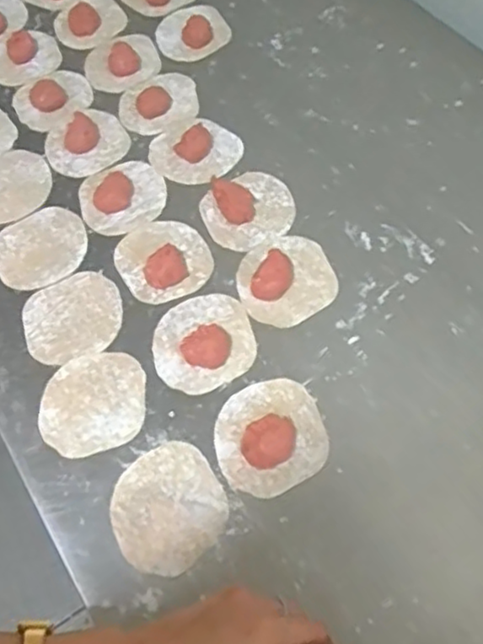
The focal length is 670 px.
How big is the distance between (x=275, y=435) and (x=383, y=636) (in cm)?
14.3

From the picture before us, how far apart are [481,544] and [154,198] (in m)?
0.39

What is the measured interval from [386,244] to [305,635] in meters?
0.33

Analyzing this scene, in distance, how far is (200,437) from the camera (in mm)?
531

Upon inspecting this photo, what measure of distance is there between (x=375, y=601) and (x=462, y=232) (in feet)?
1.03

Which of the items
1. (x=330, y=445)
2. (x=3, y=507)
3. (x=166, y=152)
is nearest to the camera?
(x=330, y=445)

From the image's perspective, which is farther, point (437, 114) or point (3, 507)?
point (3, 507)

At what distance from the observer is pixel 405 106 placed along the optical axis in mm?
680

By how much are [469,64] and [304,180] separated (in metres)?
0.23

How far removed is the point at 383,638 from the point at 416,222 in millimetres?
337

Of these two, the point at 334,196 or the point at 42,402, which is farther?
the point at 334,196

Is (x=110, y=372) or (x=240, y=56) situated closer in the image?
(x=110, y=372)

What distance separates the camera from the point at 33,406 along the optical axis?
540 mm

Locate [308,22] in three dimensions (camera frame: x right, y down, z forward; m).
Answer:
(0.077, -0.340, 0.743)

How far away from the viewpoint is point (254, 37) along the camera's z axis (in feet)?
2.40

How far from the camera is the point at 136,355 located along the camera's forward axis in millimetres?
563

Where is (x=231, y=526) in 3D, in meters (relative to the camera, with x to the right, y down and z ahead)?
(-0.008, 0.145, 0.504)

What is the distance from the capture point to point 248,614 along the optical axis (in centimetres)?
41.8

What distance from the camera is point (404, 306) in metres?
0.58

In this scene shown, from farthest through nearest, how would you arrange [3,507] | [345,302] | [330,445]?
[3,507]
[345,302]
[330,445]

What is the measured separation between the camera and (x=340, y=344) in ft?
1.87

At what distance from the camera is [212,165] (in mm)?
652

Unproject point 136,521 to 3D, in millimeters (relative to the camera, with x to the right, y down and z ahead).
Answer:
(-78, 144, 505)
